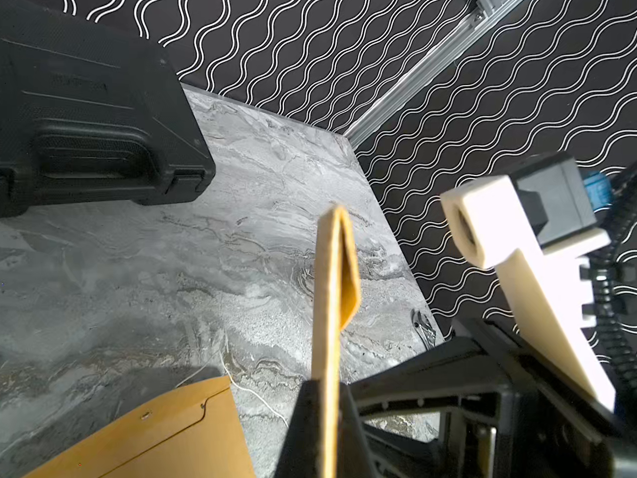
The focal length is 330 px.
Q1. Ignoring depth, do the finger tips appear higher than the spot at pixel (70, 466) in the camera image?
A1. Yes

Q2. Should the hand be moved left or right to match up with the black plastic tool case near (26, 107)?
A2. Left

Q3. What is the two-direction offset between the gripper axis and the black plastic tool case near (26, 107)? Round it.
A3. Left: 23 centimeters, then up: 4 centimeters

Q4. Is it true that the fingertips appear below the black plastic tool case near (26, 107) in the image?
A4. Yes

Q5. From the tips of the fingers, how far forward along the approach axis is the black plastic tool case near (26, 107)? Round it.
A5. 20 centimeters

